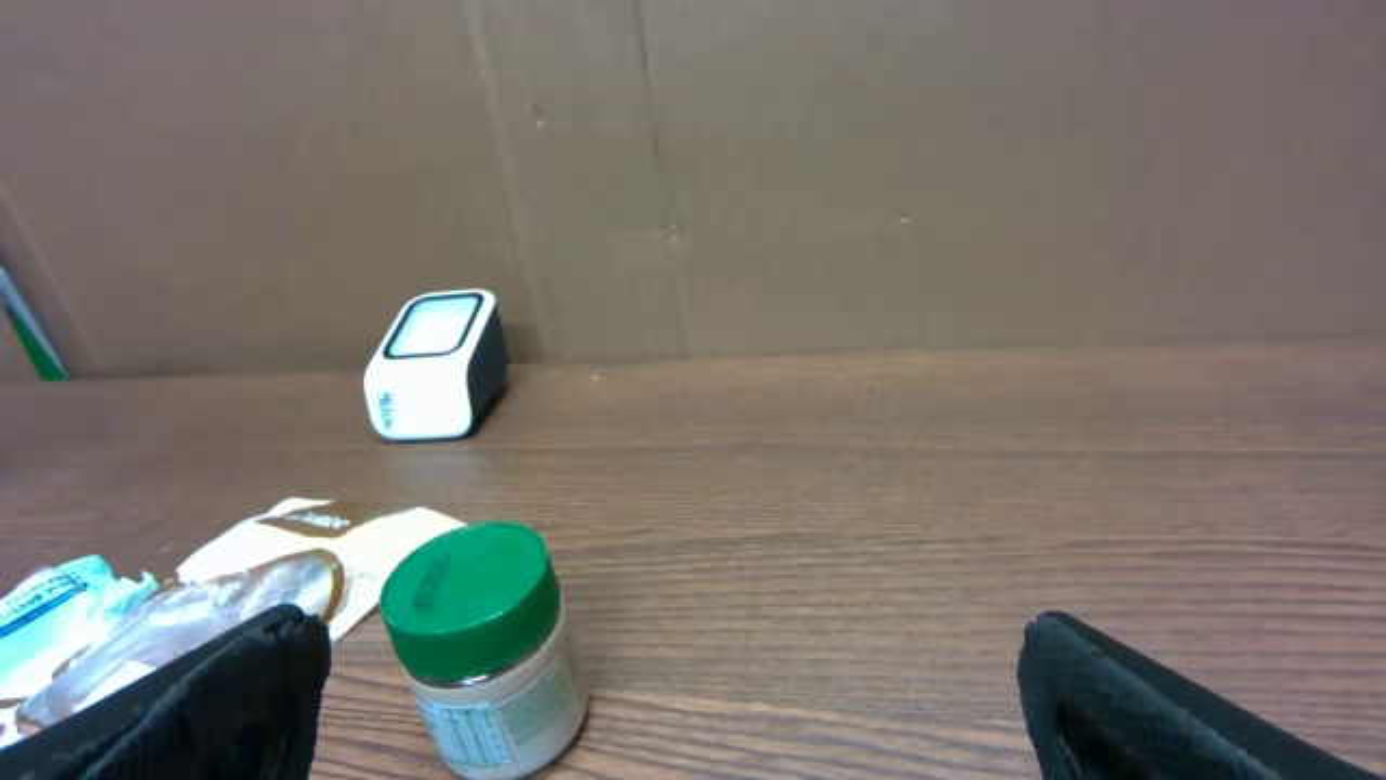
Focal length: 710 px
Operator: How wide is the green lid at pixel (468, 596), so I know how far to open the claw?
1: 6 cm 2: 4 cm
Robot: 1: 6 cm
